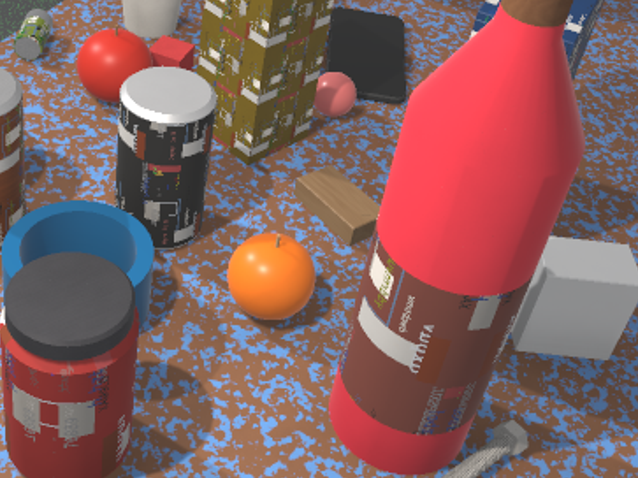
range the spot at pixel (34, 11) to the battery seen at (32, 34):
40 mm
straight-line distance the spot at pixel (493, 438) to the jar seen at (69, 368):
286 mm
the spot at pixel (505, 315) vs the battery seen at (32, 34) closest:
the spot at pixel (505, 315)
the spot at pixel (50, 222) to the spot at pixel (398, 392) depth separation:
94 mm
direct distance the spot at pixel (262, 220)–the spot at pixel (505, 315):
275 mm
larger camera distance the jar seen at (69, 368) or the spot at pixel (262, 220):
the spot at pixel (262, 220)
